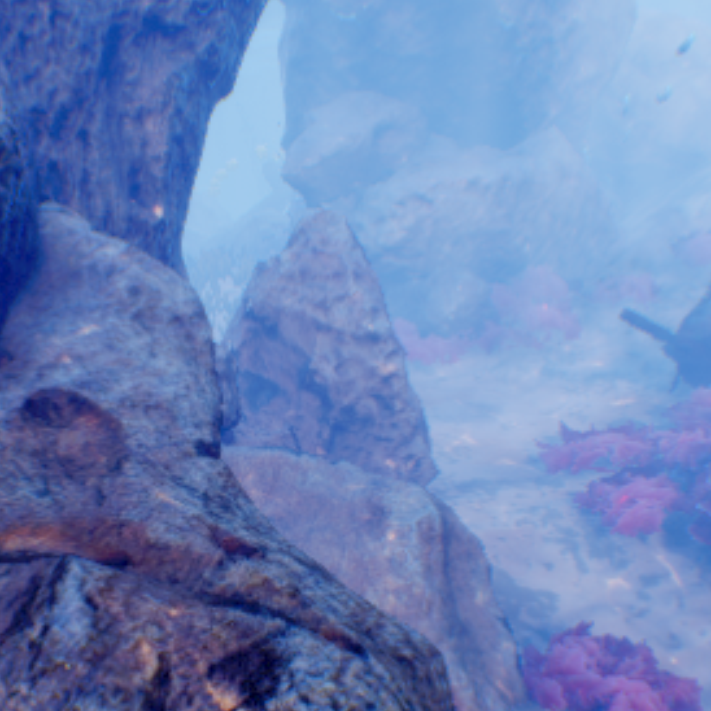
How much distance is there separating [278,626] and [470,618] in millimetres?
5605

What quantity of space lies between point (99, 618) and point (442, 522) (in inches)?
225

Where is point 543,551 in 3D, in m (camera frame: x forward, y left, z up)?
(10.85, -2.39, -2.59)

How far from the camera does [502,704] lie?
6.79m

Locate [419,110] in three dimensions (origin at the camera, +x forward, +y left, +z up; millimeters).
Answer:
(22946, -1442, 6015)

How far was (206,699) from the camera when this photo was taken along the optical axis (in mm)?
2490

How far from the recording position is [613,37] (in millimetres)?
26087

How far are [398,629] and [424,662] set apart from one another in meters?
0.25

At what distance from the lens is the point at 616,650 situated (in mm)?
8577

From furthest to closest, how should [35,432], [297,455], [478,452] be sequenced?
[478,452] → [297,455] → [35,432]

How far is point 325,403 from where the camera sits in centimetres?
1110

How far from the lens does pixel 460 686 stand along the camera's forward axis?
6561 mm

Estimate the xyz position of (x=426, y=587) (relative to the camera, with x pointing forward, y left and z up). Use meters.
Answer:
(7.16, -0.61, -2.06)

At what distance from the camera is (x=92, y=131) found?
7.82 meters

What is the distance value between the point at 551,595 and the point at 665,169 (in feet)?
75.5

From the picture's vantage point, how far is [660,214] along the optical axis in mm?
25478

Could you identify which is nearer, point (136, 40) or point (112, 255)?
point (112, 255)

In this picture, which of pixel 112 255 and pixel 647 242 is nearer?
pixel 112 255

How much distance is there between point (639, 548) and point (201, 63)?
7.78 m

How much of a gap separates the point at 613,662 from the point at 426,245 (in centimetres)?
1273

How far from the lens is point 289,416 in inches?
438

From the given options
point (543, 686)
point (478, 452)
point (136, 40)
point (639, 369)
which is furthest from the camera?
point (639, 369)

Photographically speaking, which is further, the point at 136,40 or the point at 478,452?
the point at 478,452
